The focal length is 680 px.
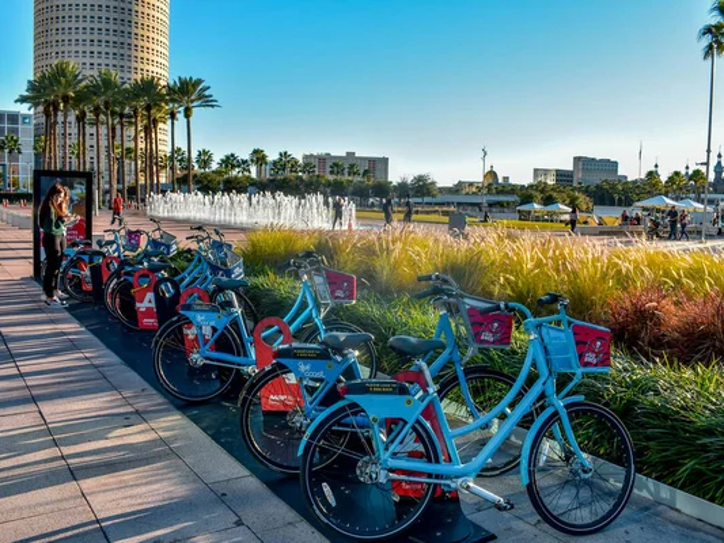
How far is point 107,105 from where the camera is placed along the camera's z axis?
223 feet

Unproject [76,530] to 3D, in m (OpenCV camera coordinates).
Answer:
(-1.56, 1.41, 3.77)

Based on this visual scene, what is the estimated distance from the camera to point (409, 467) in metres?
3.56

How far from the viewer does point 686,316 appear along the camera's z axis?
20.6 ft

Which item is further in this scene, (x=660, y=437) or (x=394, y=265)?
(x=394, y=265)

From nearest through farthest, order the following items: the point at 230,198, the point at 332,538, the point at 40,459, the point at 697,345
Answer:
the point at 332,538 < the point at 40,459 < the point at 697,345 < the point at 230,198

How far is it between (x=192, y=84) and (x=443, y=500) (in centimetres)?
6626

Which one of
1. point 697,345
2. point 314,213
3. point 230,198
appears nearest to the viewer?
point 697,345

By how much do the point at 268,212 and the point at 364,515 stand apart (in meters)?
39.1

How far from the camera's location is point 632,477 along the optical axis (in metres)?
3.84

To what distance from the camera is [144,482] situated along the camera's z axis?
4.41m

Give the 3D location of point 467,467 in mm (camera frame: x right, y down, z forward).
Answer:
(565, 1046, 3638)

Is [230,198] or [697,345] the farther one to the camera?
[230,198]

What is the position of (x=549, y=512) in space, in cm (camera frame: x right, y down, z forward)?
(103, 133, 375)

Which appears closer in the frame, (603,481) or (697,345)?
(603,481)

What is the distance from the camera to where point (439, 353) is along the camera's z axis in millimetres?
4600

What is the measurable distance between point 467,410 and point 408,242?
5.93m

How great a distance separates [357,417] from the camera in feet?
11.9

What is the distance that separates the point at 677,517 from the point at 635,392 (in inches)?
39.9

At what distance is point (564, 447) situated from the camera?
3809 millimetres

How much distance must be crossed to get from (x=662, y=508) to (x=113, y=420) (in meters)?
4.14

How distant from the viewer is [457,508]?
4080 millimetres

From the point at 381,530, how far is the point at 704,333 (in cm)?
388
